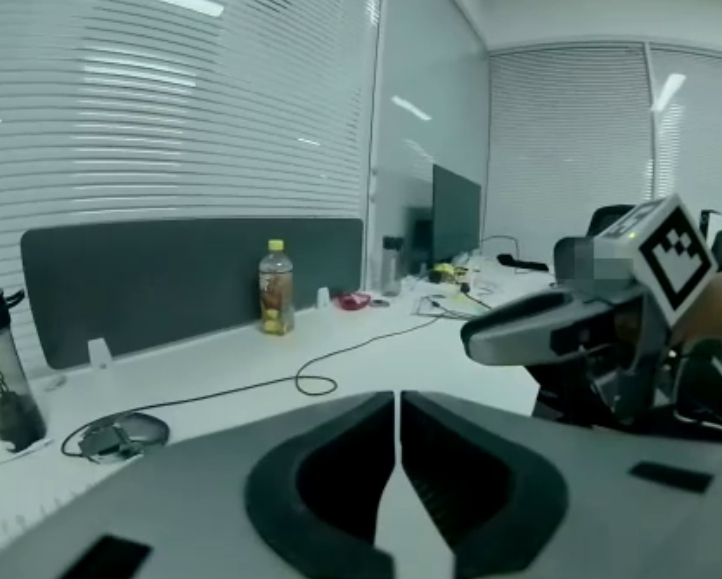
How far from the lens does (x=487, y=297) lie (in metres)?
0.871

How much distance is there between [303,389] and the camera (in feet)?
1.369

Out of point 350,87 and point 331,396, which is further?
point 350,87

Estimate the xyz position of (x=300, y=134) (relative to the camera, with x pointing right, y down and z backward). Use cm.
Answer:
(-17.1, -41.0, -62.4)

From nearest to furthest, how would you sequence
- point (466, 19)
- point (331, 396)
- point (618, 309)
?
point (618, 309) → point (331, 396) → point (466, 19)

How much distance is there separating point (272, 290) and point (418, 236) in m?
0.774

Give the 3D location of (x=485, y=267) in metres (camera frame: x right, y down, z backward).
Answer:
(0.702, -0.113, -1.366)

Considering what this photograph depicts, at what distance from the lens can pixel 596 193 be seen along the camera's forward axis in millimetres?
1218

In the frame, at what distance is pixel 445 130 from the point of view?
1.133 metres

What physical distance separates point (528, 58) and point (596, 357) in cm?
229.0

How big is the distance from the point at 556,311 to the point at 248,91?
2.348 feet

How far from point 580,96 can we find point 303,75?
1857 mm

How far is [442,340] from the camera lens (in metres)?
0.585

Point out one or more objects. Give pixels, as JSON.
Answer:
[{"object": "mouse", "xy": [120, 432]}]

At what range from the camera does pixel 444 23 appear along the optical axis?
92.8 cm

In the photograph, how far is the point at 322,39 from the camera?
22.29 inches

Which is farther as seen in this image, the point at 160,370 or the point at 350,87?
the point at 350,87

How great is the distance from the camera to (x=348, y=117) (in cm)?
71.7
